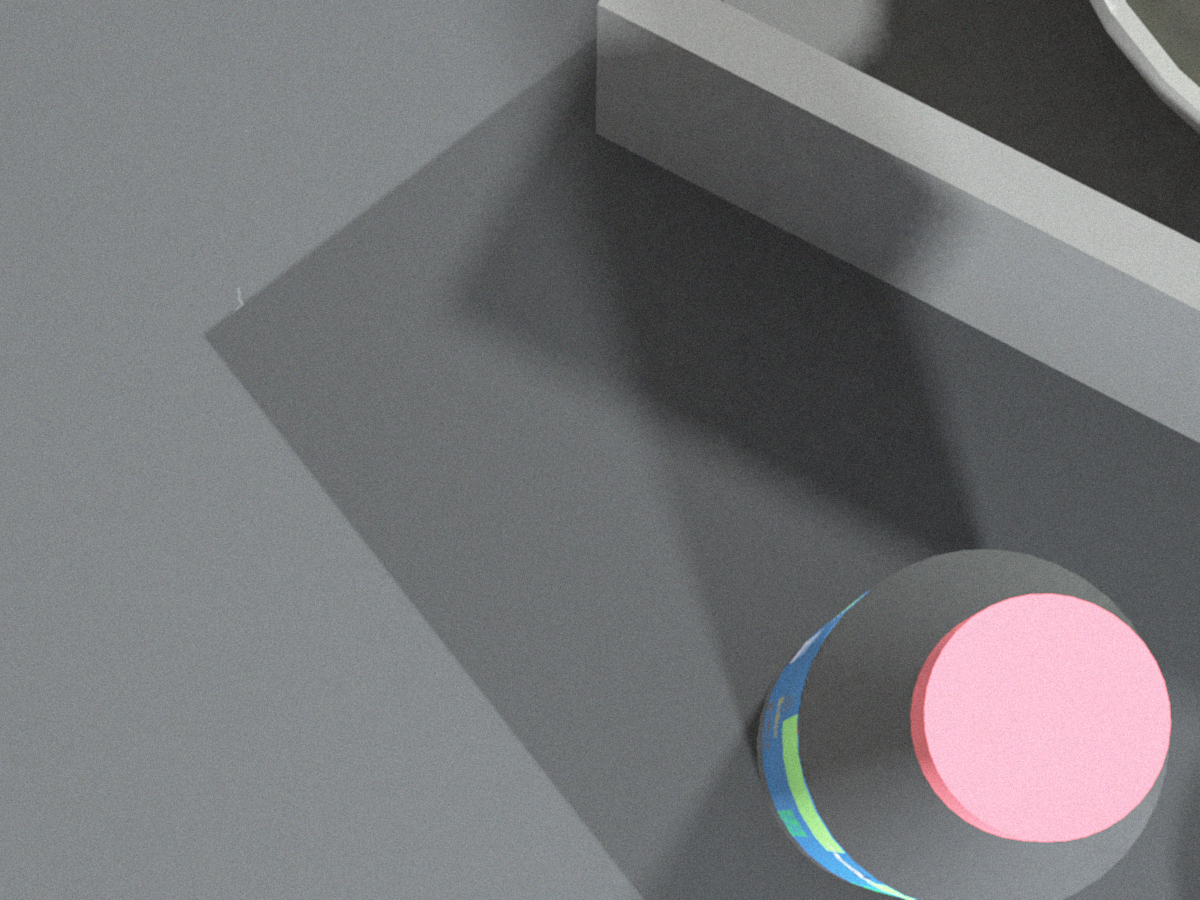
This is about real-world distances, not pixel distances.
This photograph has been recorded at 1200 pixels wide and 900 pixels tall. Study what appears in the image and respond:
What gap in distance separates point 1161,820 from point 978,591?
134 mm

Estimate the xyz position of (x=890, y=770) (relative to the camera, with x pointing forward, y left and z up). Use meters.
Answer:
(0.329, -0.038, -0.042)

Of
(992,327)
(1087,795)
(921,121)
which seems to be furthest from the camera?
(992,327)

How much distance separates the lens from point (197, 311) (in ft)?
1.517

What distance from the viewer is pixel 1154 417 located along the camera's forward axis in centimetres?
45.9

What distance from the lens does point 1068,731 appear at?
30.4cm

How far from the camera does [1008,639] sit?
0.305m

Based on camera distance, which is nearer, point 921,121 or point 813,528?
point 921,121

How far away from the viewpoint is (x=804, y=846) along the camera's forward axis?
0.428m

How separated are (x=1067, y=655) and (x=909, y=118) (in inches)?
4.55

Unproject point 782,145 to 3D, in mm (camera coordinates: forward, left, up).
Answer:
(415, -30, 51)

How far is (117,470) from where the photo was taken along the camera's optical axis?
0.458 metres

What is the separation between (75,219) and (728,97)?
0.438 feet

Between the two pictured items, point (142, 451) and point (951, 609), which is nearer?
point (951, 609)

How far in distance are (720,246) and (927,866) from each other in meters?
0.160

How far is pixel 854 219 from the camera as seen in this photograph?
435 mm

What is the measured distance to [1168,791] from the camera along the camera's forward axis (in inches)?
17.73
